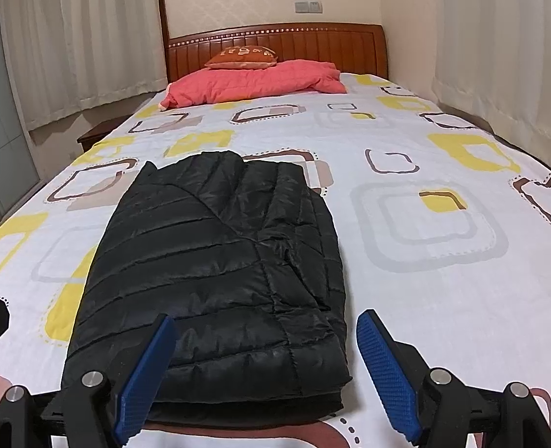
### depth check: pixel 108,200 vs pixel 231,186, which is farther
Looks like pixel 108,200.

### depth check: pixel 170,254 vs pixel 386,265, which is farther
Looks like pixel 386,265.

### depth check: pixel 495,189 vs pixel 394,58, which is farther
Looks like pixel 394,58.

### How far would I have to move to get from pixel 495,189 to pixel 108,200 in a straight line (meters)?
Approximately 0.791m.

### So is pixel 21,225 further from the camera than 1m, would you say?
No

